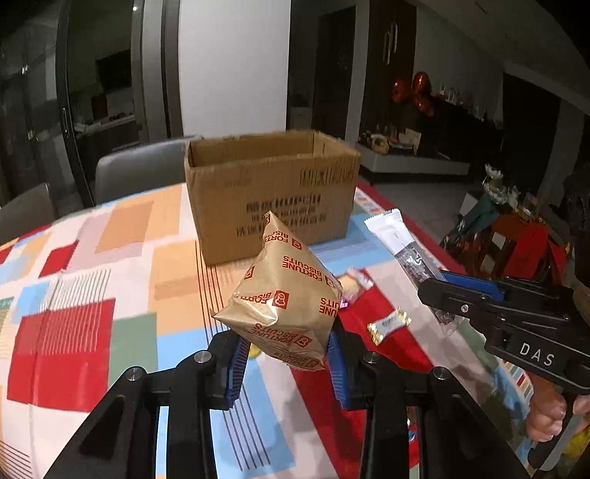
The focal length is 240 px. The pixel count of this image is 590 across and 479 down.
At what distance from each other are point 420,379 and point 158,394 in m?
0.092

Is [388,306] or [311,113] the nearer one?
[388,306]

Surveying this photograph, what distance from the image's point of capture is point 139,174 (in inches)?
21.64

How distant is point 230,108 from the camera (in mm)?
1121

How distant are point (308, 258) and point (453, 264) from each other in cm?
37.5

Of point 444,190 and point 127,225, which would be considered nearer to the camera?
point 127,225

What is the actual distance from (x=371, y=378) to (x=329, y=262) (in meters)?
0.285

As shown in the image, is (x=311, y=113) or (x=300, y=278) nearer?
(x=300, y=278)

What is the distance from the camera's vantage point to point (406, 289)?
31.6 centimetres

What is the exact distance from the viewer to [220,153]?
1.208 ft

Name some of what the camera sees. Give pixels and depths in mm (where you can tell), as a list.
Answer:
- open cardboard box (271, 192): 292 mm
- red chair (521, 242)
- bar (403, 248): 159 mm

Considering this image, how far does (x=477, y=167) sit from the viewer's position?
2.905 m

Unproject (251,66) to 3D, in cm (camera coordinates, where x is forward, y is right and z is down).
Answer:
(101.0, -22.2, -93.6)

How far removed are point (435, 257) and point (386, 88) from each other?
2.455 meters

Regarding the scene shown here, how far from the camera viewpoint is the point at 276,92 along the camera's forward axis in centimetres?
115.6

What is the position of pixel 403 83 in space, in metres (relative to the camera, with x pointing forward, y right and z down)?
(1.950, 1.177, -1.702)

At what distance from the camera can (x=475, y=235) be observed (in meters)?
0.470

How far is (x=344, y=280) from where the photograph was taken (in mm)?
313
